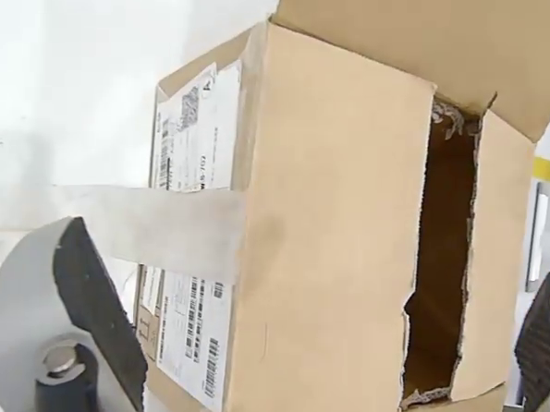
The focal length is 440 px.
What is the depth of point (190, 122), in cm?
29.2
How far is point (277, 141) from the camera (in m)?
0.24
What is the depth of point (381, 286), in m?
0.30
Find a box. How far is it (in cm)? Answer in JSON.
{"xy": [377, 124], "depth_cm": 28.3}
